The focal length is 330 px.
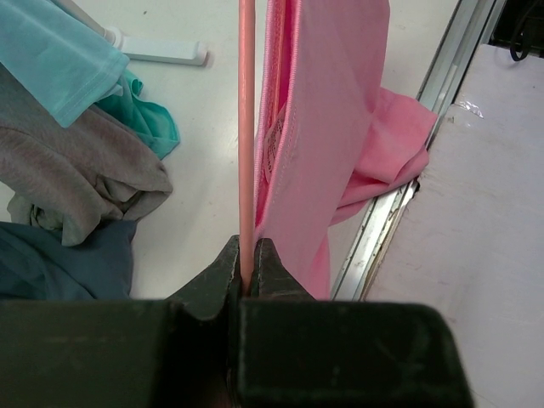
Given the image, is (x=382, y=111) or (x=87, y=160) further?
(x=382, y=111)

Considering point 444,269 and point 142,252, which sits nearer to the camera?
point 444,269

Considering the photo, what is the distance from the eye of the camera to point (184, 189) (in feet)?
1.63

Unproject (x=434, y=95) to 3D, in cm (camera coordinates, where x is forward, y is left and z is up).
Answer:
(43.5, -22.2, 14.6)

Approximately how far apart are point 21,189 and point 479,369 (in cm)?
49.8

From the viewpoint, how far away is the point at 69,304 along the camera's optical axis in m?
0.04

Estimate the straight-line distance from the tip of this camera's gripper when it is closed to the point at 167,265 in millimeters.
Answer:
363

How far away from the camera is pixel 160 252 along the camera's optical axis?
19.17 inches

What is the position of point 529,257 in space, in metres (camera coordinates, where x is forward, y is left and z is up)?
(0.373, -0.299, -0.058)

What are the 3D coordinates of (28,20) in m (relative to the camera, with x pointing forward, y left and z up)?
(0.247, 0.178, 0.139)

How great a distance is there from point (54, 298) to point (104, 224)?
0.360 ft

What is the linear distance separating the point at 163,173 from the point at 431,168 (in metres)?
0.36

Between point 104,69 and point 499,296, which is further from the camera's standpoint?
point 499,296

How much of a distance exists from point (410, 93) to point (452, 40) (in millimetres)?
93

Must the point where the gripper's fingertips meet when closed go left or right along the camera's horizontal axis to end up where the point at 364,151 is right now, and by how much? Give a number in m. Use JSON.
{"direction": "right", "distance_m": 0.126}

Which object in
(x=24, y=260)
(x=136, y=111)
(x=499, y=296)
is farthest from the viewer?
(x=136, y=111)

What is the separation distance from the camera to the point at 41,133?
313mm

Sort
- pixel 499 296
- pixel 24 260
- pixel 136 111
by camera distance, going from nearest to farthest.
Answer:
pixel 499 296 < pixel 24 260 < pixel 136 111

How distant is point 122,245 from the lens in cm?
47.0

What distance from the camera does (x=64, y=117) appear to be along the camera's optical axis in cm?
27.3

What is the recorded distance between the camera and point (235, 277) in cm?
10.0

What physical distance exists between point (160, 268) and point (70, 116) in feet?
0.86

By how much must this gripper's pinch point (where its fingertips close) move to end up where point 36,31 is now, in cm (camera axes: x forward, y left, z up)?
(10.2, 16.9, 15.0)

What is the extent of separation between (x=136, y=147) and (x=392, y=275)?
1.215 feet

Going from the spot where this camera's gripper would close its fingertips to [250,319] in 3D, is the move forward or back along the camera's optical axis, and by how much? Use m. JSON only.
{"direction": "back", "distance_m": 0.110}

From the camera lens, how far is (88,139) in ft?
1.25

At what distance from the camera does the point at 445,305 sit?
0.39 meters
